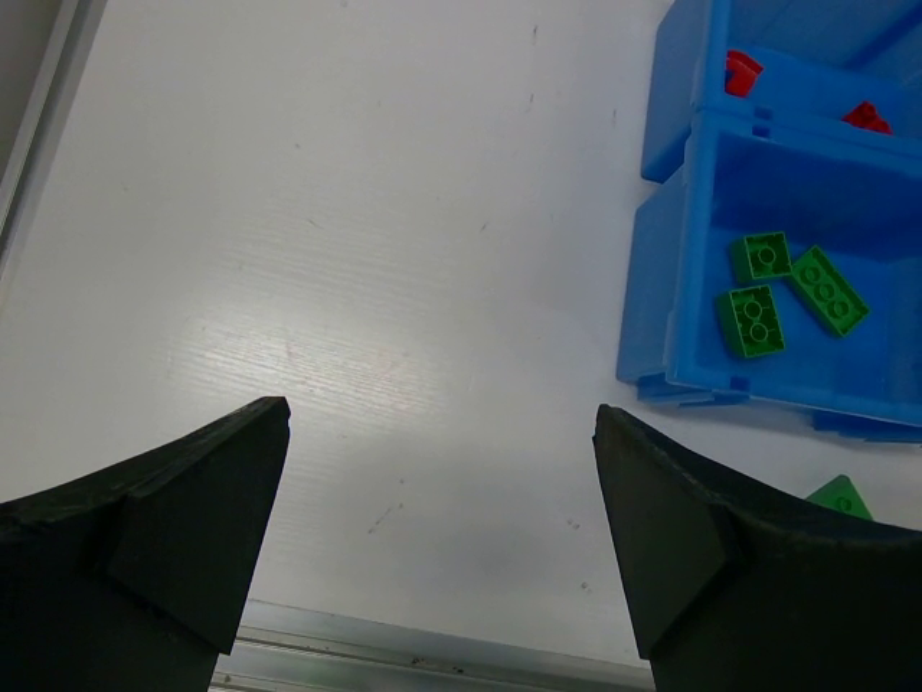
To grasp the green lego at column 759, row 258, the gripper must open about 4 cm.
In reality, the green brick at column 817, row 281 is 3 cm wide.
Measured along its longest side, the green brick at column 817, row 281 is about 6 cm.
